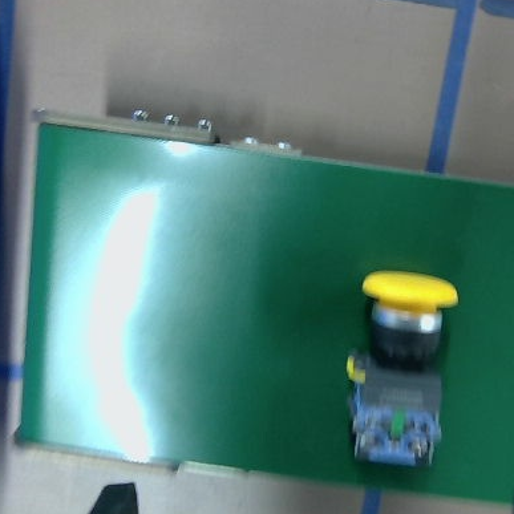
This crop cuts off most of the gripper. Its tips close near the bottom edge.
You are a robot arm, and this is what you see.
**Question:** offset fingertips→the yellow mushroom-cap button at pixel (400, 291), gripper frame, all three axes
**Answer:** Right by 3.8 cm, up by 3.8 cm, forward by 11.3 cm.

